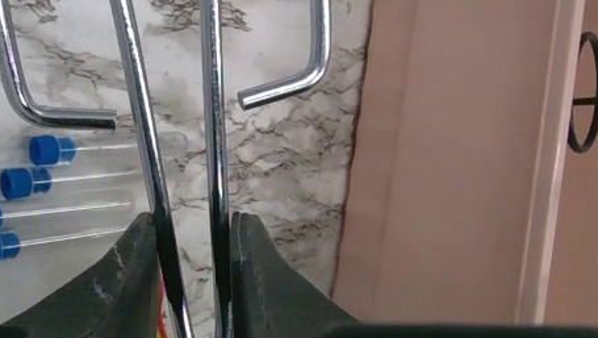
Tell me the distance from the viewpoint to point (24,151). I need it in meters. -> 0.23 m.
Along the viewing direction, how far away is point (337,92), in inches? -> 16 in.
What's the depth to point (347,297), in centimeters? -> 41 cm.
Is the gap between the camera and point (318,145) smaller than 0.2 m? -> No.
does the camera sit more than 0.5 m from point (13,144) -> No.
